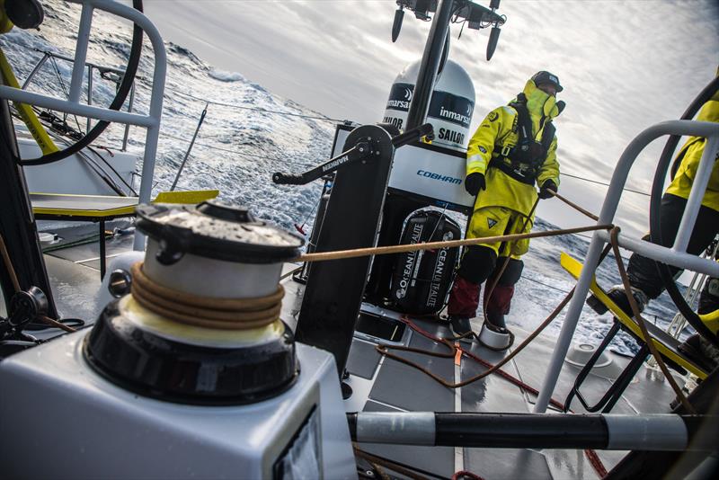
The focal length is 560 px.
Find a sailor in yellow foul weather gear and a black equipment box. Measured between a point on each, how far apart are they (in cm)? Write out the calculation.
Sailor in yellow foul weather gear: at (505, 195), depth ≈ 337.1 cm
Black equipment box: at (425, 264), depth ≈ 344.8 cm
Gap in the image plane ≈ 63.4 cm
Depth gap = 344.8 − 337.1 = 7.7 cm
Total distance = √(gap in the image plane² + depth gap²) = √(63.4² + 7.7²) = 63.9 cm
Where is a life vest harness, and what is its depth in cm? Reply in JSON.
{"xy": [525, 146], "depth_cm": 343.5}
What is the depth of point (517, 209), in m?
3.37
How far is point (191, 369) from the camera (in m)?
1.08
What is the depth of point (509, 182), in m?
3.39
